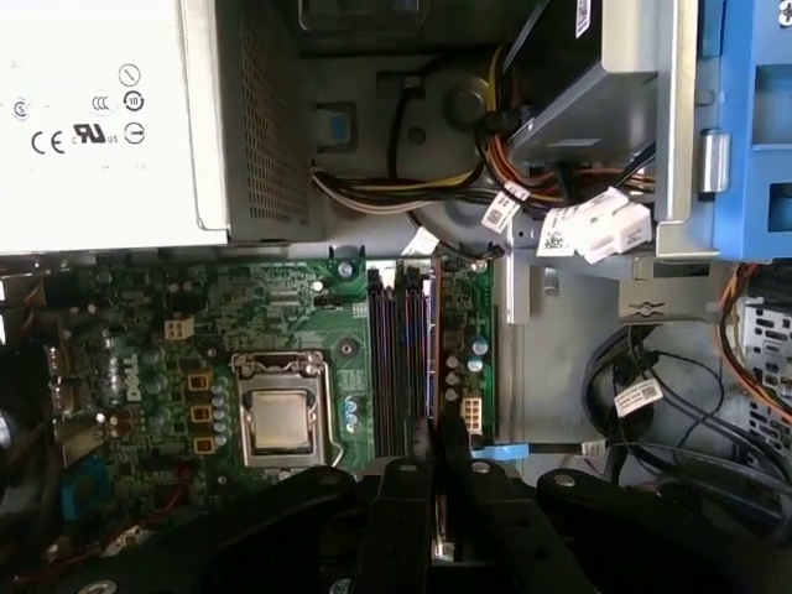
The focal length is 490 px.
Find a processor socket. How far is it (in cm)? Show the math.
Position in the image: (287, 432)
Edge pixels: (240, 414), (330, 403)
Apparent span = sqrt((330 - 240)**2 + (414 - 403)**2) = 91 px
Physical span ~ 5.0 cm
Depth = focal length * physical span / apparent span = 490 * 5.0 / 91 = 26.9 cm
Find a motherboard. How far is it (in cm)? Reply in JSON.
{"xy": [213, 380], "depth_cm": 27.1}
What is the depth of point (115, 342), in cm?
27.0
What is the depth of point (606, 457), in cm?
26.0
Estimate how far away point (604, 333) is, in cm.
28.6
